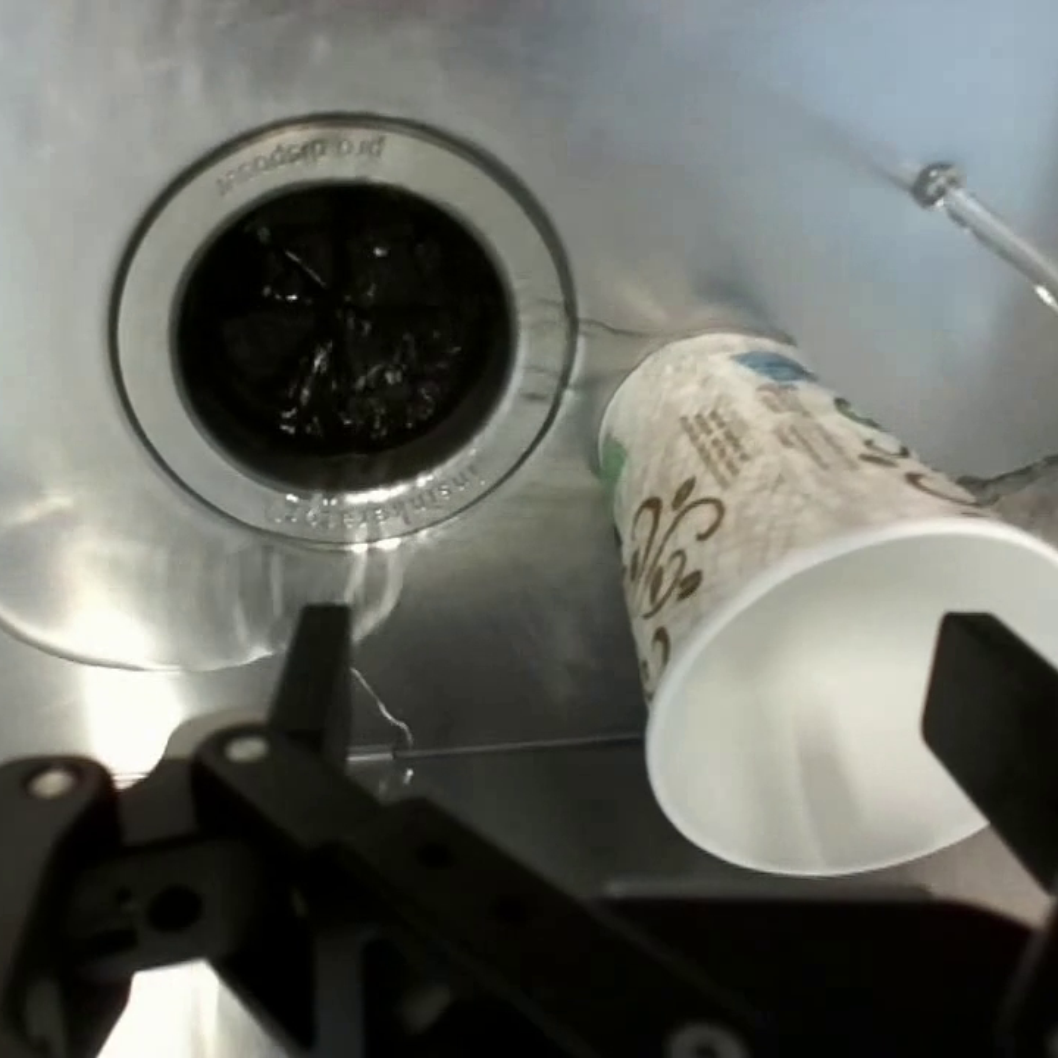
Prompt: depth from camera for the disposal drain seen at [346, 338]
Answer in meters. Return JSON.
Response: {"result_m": 0.290}

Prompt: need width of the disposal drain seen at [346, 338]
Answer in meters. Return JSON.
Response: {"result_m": 0.116}

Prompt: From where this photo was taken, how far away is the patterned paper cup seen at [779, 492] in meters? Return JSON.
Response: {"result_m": 0.203}

